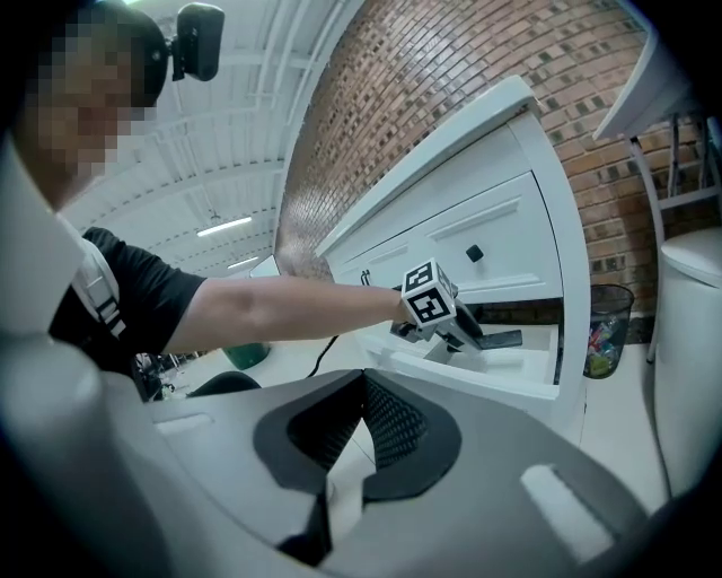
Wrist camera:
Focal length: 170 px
1. camera to point [270, 242] distance pls
Reply in plain English.
In this image, the depth of point [270, 242] is roughly 4.61 m.
2. Is the distance from the camera to point [257, 212] smaller than the distance from the camera to point [223, 208]? Return a boolean.
False
3. How far apart, point to point, are point [223, 208] and point [431, 278]? Reply in plain English.
The straight-line distance between point [223, 208] and point [431, 278] is 4.42 m.
4. Which of point [314, 208] and point [266, 203] is the camera farther from? Reply in plain English.
Of the pair point [314, 208] and point [266, 203], the one farther out is point [266, 203].
